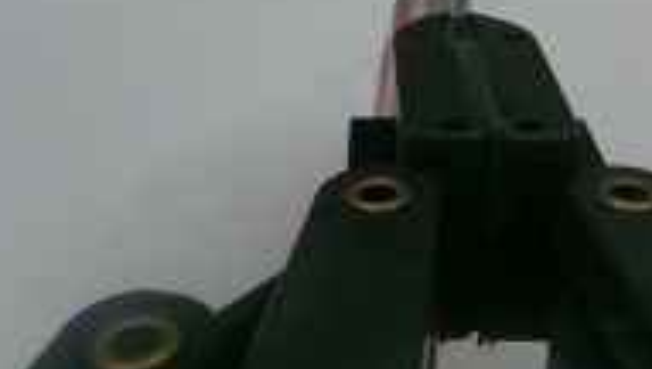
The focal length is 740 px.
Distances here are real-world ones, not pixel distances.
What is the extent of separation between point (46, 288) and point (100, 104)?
0.244 feet

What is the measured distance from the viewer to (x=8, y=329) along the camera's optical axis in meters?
0.242

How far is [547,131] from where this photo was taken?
85 mm

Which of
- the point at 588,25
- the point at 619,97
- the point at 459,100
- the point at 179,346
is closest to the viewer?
the point at 179,346

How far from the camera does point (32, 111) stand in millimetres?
287

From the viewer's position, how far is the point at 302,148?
27.6 centimetres

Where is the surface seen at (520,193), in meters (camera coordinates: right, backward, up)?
(0.023, -0.086, -0.001)

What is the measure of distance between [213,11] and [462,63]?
0.744ft

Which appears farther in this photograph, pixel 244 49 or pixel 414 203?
pixel 244 49

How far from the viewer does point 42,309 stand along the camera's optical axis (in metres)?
0.245

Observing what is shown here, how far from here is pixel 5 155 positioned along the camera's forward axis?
0.906 feet

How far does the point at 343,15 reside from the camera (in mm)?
312

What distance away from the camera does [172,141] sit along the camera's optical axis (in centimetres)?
27.9

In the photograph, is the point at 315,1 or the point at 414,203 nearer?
the point at 414,203

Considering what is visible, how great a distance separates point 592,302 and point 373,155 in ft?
0.119

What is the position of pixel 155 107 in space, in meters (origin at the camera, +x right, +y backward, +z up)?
(-0.063, -0.287, 0.030)

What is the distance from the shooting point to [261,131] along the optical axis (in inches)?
11.05

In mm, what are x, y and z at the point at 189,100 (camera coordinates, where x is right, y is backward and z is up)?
(-51, -288, 32)

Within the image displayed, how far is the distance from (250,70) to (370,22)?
5.5 cm

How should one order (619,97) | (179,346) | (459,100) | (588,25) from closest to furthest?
(179,346) < (459,100) < (619,97) < (588,25)

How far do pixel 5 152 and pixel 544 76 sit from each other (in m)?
0.229
